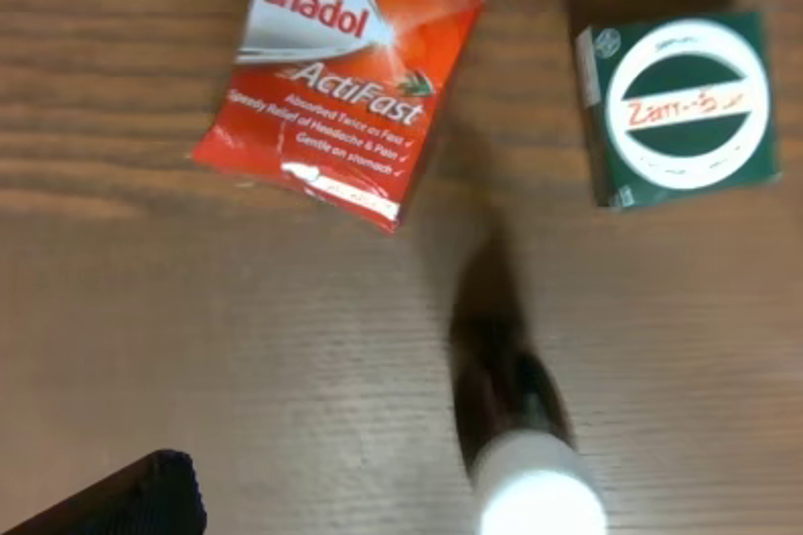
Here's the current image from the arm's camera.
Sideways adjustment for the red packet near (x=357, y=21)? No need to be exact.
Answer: left: 4 centimeters
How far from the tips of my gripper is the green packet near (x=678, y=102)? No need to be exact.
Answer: 17 centimeters
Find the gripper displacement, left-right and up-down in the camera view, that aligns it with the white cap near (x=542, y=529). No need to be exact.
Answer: right: 1 centimeter, then down: 5 centimeters
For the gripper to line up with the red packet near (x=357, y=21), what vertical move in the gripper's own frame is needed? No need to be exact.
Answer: up: 5 centimeters
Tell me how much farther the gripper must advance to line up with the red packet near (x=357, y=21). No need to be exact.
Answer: 14 centimeters
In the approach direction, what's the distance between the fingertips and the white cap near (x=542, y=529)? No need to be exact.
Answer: 4 centimeters
